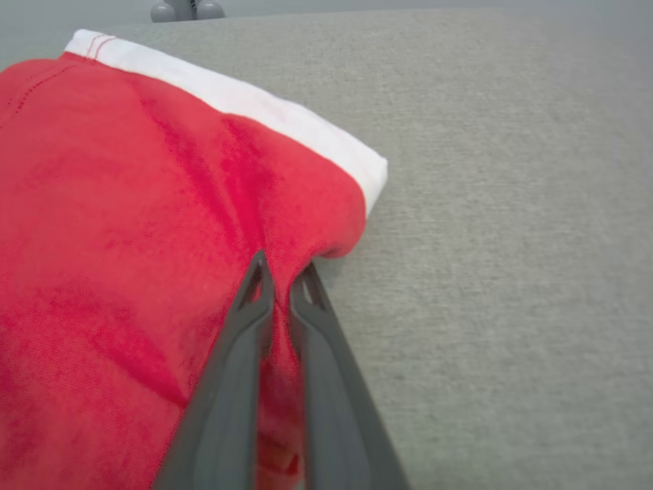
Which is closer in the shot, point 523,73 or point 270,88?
point 270,88

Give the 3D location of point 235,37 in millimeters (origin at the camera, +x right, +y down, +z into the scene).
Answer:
(-62, -143, 219)

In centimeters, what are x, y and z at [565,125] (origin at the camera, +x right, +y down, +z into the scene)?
(12.6, -6.3, 18.7)

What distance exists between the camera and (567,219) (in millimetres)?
156

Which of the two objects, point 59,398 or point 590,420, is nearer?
point 59,398

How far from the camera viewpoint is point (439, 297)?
13.3 centimetres

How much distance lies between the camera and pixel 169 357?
0.341 ft

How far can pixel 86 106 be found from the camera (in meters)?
0.147

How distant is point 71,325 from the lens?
4.17 inches

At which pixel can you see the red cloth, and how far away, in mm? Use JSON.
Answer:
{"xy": [74, 245], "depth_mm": 116}

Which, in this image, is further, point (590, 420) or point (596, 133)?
point (596, 133)

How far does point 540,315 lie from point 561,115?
12.2 centimetres

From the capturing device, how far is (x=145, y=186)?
0.131 m

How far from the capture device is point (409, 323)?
12.7cm

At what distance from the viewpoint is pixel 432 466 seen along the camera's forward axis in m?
0.108

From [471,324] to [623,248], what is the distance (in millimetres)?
81

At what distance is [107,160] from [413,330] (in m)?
0.144
